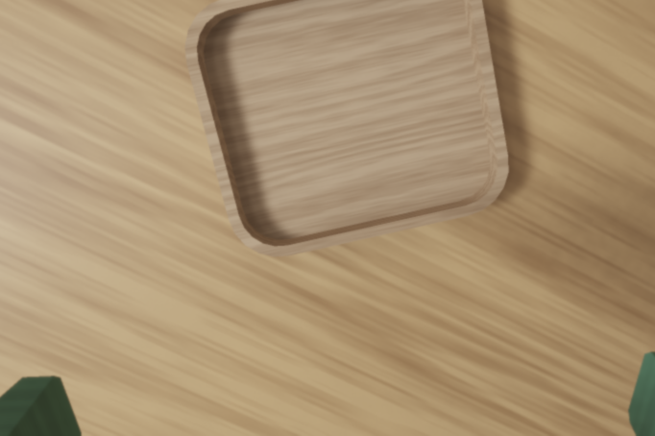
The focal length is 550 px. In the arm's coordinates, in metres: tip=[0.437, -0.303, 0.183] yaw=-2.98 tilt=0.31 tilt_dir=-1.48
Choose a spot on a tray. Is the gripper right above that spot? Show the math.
Tray: pixel (348, 108)
Going straight down, the gripper lands at: (344, 243)
Error right in the image ≈ 0.003 m
Error up in the image ≈ 0.049 m
Image right, in the arm's axes = (cos(yaw), sin(yaw)) = (cos(-2.98), sin(-2.98)) = (-0.987, -0.161)
Image up, in the arm's axes = (-sin(yaw), cos(yaw)) = (0.161, -0.987)
Move = error right × image right + error up × image up = 0.003 × (-0.987, -0.161) + 0.049 × (0.161, -0.987) = (0.005, -0.049) m
New position = tip + move = (0.437, -0.303) + (0.005, -0.049) = (0.442, -0.352) m
Length of the move = √(0.005² + (-0.049)²) = 0.049 m
Lined up (within 0.02 m)? 0.049 ≥ 0.02, so no
